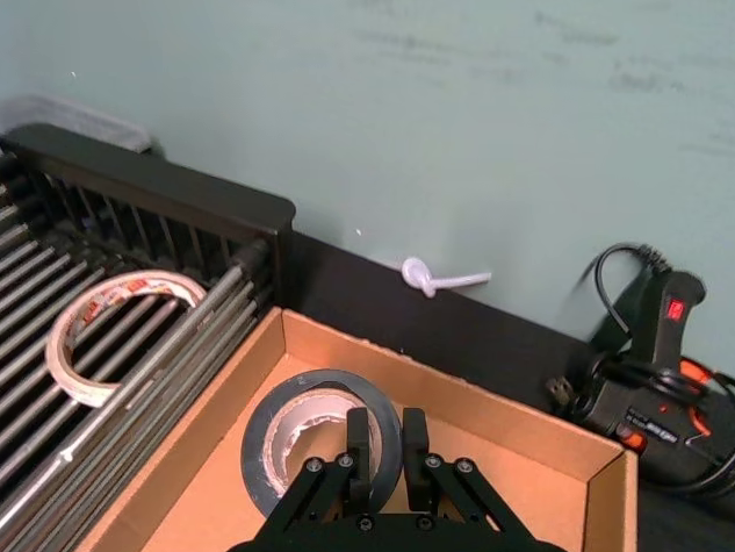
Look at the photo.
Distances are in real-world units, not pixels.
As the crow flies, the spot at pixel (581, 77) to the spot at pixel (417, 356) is 0.186 meters.
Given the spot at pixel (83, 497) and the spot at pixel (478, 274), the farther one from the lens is the spot at pixel (478, 274).
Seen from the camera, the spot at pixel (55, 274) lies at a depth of 0.326 meters.
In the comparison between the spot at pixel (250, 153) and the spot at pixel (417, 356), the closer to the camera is the spot at pixel (417, 356).
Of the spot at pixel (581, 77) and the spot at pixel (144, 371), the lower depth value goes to the spot at pixel (144, 371).
